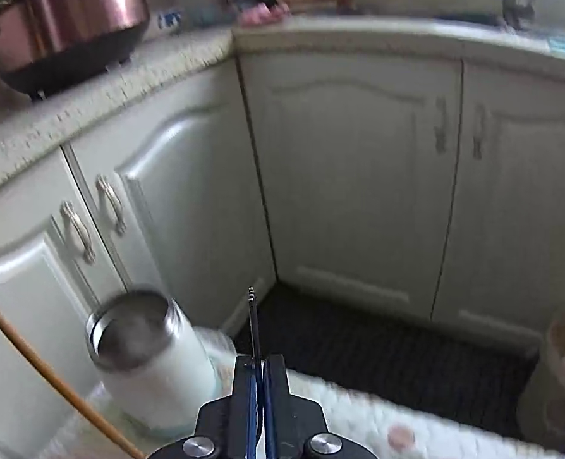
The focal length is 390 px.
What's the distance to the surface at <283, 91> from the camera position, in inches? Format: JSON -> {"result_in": 30.8}
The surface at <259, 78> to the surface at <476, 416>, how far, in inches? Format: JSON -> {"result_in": 35.9}
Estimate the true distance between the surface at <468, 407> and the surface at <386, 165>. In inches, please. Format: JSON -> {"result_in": 23.6}
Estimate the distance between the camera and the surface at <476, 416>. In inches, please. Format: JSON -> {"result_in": 30.4}
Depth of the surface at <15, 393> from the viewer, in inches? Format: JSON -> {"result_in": 17.2}
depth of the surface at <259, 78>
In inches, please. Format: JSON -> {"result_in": 30.9}
